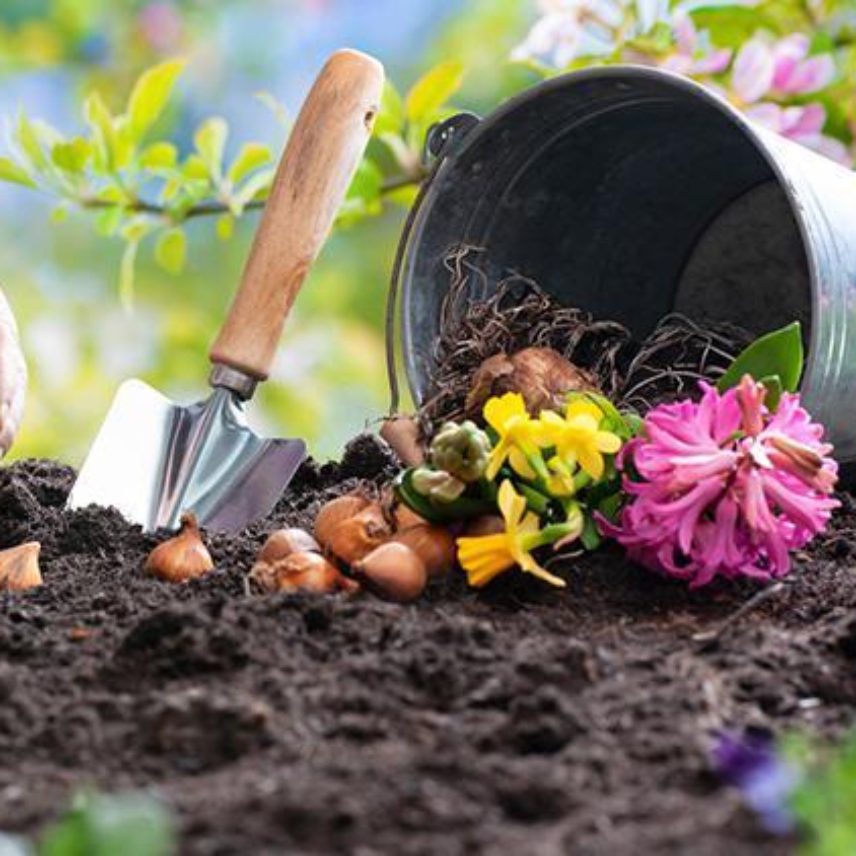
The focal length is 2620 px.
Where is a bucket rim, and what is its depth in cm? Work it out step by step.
Position in the image: (564, 84)
Endpoints: (410, 226), (796, 145)
Apparent size = sqrt((796 - 410)^2 + (226 - 145)^2) = 394 px
Actual size ≈ 17.0 cm
Distance = focal length * actual size / apparent size = 2620 * 17.0 / 394 = 113.0 cm
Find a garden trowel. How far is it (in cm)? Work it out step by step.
Position in the image: (242, 355)
Endpoints: (149, 530), (372, 59)
Apparent size = sqrt((372 - 149)^2 + (530 - 59)^2) = 521 px
Actual size ≈ 24.6 cm
Distance = focal length * actual size / apparent size = 2620 * 24.6 / 521 = 123.7 cm
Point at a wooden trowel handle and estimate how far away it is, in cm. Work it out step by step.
Position in the image: (299, 209)
Endpoints: (238, 368), (364, 55)
Apparent size = sqrt((364 - 238)^2 + (368 - 55)^2) = 337 px
Actual size ≈ 15.9 cm
Distance = focal length * actual size / apparent size = 2620 * 15.9 / 337 = 123.6 cm
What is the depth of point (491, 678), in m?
0.909
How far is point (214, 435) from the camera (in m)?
1.247
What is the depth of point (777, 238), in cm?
129.0
